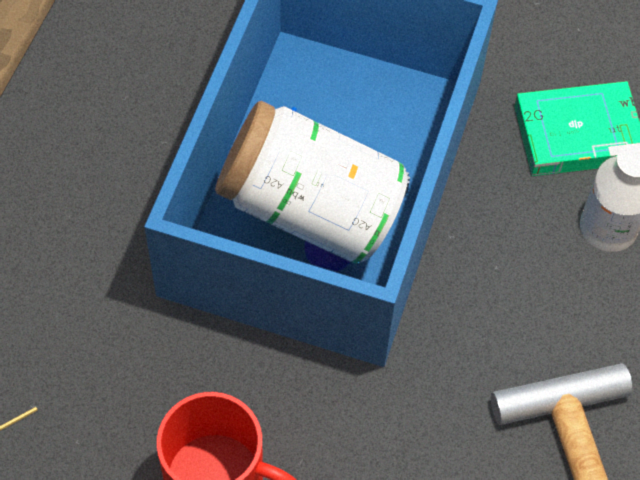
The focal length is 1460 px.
Operator: How far would I have to move to get from the hammer near column 567, row 411 to the spot at pixel column 416, row 26 in a straight line? Roughly is fine. Answer in a sentence.
Robot: The hammer near column 567, row 411 and the spot at pixel column 416, row 26 are 0.4 metres apart.
Operator: Along the viewing direction, how far away is the hammer near column 567, row 411? Roughly is fine. Answer in a sentence.
Robot: The estimated depth of the hammer near column 567, row 411 from the camera is 1.2 metres.
Operator: What's the distance from my viewpoint to the box near column 576, row 126? Roughly is fine. Answer in a sentence.
Robot: The box near column 576, row 126 lies at roughly 1.3 metres from the camera.
